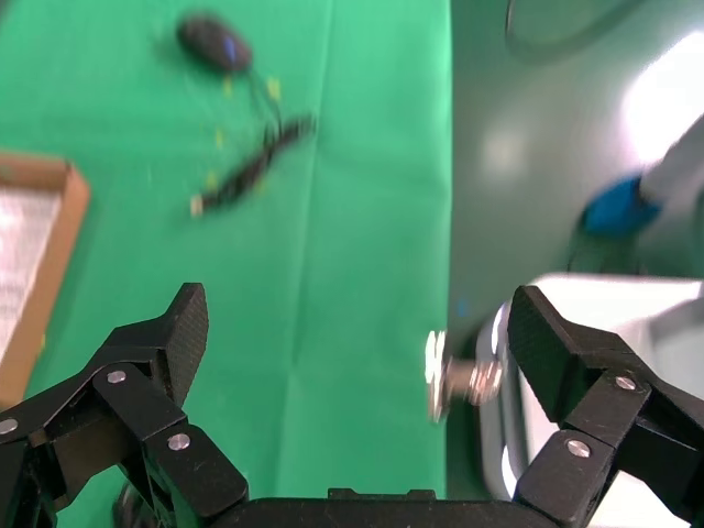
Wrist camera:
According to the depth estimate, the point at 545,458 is 82 mm from the camera.
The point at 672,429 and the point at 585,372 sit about 19 mm from each other.
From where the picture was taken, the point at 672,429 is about 104 mm away.
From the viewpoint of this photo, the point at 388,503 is 72 mm away.
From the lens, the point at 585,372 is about 116 mm away.
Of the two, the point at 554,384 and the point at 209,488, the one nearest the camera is the point at 209,488.
